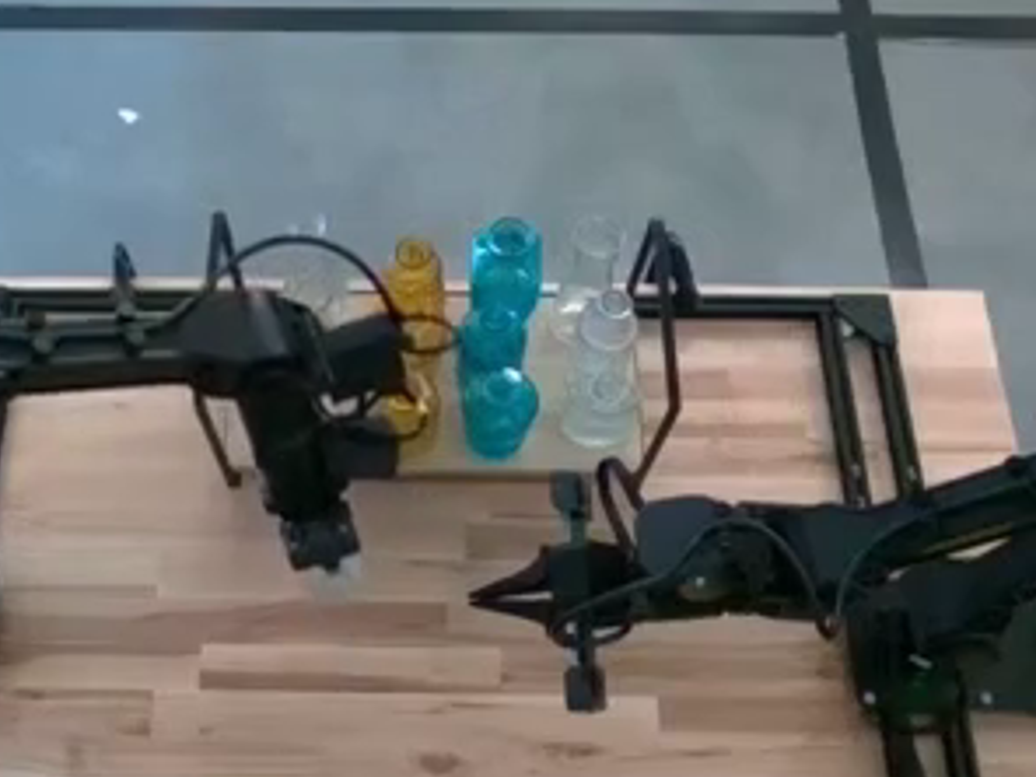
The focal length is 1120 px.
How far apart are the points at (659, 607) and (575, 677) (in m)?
0.080
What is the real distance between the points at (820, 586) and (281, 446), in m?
0.404
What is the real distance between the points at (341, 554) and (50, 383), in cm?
25.2
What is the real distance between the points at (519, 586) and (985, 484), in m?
0.328
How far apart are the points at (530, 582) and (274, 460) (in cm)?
22.0
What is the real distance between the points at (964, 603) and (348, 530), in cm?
49.1
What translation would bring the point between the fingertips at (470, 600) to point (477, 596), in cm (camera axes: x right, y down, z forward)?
0.5, -0.4, -0.8
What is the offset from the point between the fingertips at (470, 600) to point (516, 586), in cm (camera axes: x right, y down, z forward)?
3.4, -1.3, -2.4
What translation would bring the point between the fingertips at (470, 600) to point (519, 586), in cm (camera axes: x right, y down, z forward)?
3.6, -1.4, -2.6
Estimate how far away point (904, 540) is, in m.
0.741
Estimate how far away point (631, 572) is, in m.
0.818
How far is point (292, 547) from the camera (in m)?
0.842
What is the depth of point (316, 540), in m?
0.842
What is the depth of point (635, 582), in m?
0.815
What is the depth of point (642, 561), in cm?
81.6
